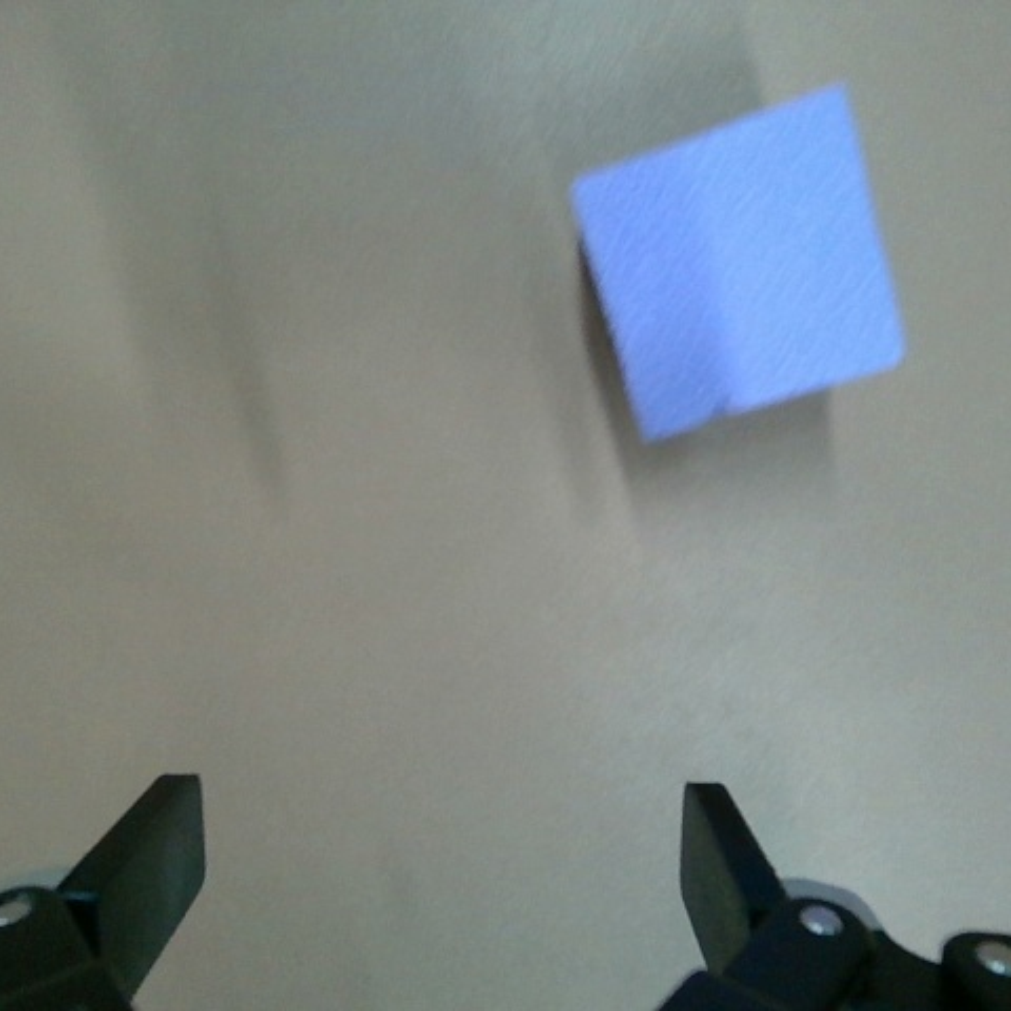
Input: How much jaw opening does the light blue block require (mm)? Answer in JSON.
Output: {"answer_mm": 59}
Input: If I'm looking through this camera, how far away is the light blue block (mm)? Answer in JSON.
Output: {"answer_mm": 175}
